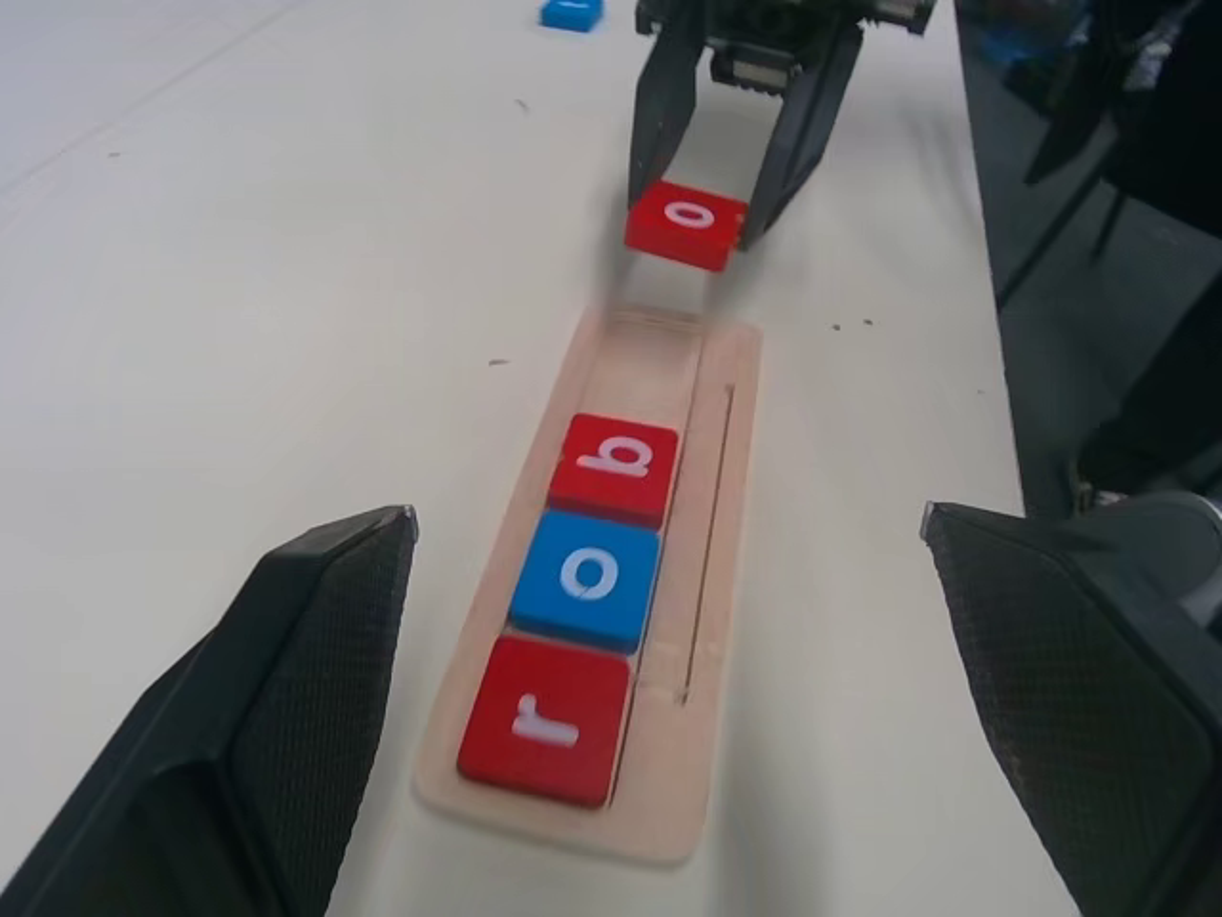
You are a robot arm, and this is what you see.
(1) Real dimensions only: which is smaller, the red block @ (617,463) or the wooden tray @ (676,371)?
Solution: the red block
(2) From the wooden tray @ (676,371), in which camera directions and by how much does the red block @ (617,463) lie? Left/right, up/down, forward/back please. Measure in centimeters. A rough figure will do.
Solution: left: 2 centimeters / down: 3 centimeters / back: 4 centimeters
